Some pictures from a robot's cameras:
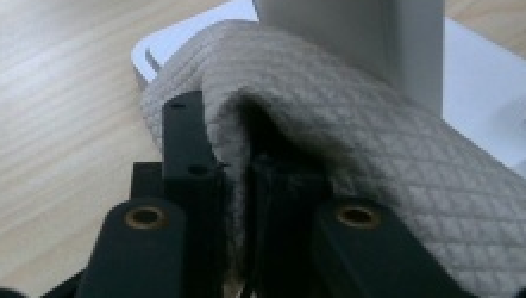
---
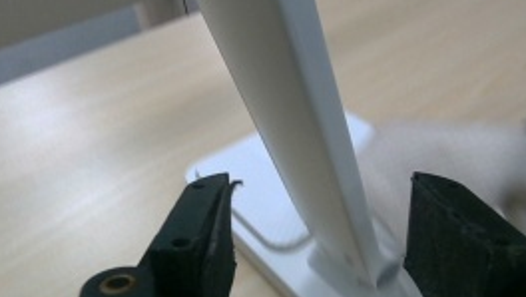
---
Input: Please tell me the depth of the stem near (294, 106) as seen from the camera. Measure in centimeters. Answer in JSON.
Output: {"answer_cm": 10.6}
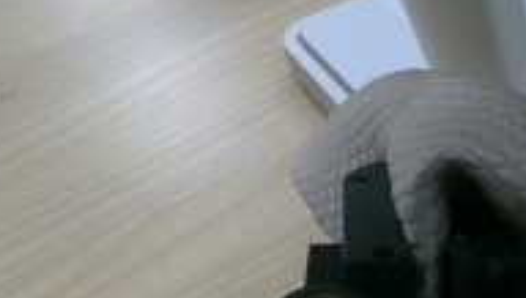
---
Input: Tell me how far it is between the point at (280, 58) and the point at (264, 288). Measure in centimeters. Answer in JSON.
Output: {"answer_cm": 12.1}
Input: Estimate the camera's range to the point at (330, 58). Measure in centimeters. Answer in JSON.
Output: {"answer_cm": 22.9}
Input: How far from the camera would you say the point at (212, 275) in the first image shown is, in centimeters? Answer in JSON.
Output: {"answer_cm": 8.2}
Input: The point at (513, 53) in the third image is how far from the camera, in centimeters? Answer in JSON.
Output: {"answer_cm": 9.6}
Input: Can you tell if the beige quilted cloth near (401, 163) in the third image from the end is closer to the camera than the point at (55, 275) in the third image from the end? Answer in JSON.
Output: {"answer": true}
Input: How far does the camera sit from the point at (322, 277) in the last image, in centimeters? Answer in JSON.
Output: {"answer_cm": 8.3}
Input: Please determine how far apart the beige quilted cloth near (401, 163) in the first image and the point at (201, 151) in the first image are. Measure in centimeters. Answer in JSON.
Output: {"answer_cm": 3.1}
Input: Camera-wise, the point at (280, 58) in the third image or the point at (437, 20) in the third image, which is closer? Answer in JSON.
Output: {"answer": "point at (437, 20) in the third image"}
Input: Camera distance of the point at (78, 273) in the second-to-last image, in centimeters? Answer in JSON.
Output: {"answer_cm": 23.7}
